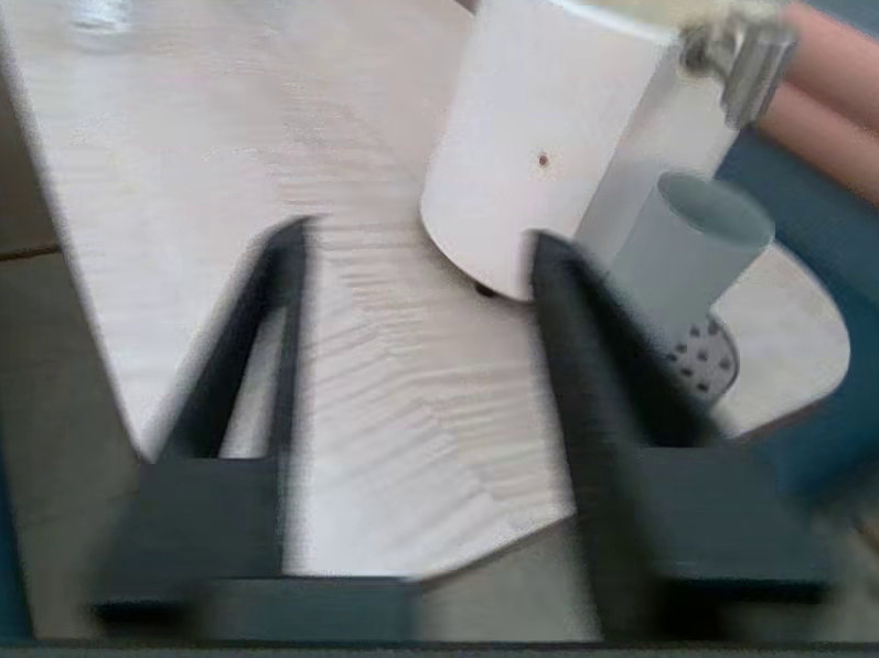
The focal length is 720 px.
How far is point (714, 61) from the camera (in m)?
0.422
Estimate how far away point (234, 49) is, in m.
0.867
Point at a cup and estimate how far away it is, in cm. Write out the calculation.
Position in the image: (692, 248)
Edge pixels: (639, 213), (725, 290)
Size in pixels = sqrt((725 - 639)**2 + (290 - 213)**2) = 115 px
Physical size ~ 7.1 cm
Depth = focal length * physical size / size in pixels = 720 * 7.1 / 115 = 44.5 cm
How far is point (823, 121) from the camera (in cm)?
122.4
